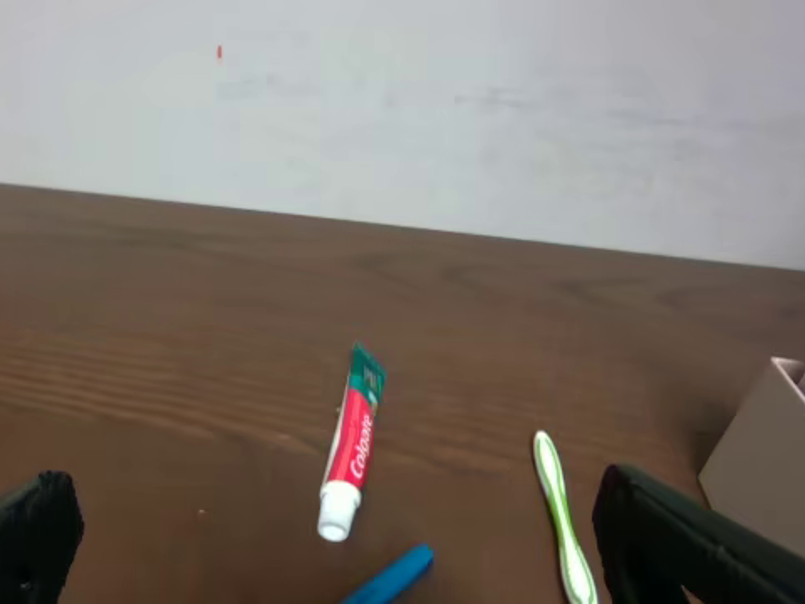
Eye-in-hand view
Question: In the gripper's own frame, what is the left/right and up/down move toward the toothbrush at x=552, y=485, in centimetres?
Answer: right 12.8 centimetres, then down 15.3 centimetres

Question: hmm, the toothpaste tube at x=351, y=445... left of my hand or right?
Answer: right

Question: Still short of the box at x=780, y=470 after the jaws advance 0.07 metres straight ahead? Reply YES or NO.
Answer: YES

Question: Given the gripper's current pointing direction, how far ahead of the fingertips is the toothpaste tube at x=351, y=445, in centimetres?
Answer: around 16.8 centimetres

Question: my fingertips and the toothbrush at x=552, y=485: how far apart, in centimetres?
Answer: around 25.4 centimetres

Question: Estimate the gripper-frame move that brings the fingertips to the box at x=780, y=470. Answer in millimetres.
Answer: right 212 millimetres, then down 108 millimetres, then forward 121 millimetres

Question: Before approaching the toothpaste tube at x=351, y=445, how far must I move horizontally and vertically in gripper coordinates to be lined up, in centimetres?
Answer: right 1.5 centimetres, then down 13.3 centimetres

